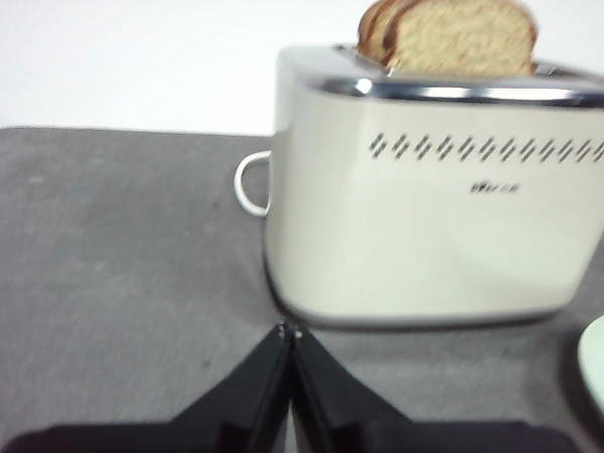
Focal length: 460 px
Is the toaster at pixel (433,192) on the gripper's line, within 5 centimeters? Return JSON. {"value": false}
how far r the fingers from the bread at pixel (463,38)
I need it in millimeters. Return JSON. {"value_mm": 241}
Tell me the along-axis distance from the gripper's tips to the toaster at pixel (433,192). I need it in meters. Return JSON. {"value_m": 0.159}
